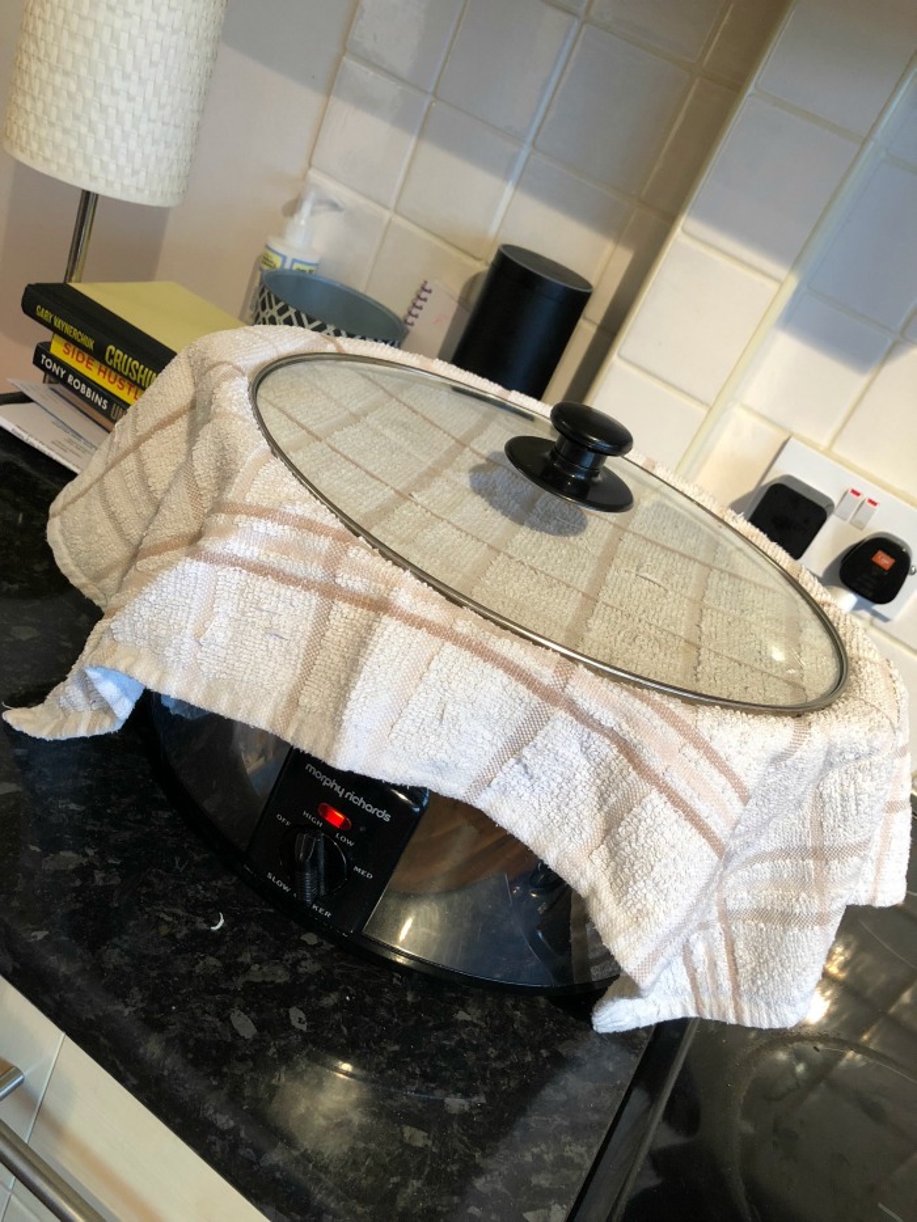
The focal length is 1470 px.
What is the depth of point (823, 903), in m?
0.740
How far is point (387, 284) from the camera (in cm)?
123.7
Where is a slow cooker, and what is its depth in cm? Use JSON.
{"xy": [525, 578], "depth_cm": 73.1}
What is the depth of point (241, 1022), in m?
0.743
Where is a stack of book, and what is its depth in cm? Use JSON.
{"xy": [114, 338], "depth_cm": 103.5}
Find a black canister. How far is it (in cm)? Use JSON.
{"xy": [522, 320], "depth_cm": 107.3}
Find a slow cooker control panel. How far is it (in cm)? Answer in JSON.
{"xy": [332, 840], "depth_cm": 74.2}
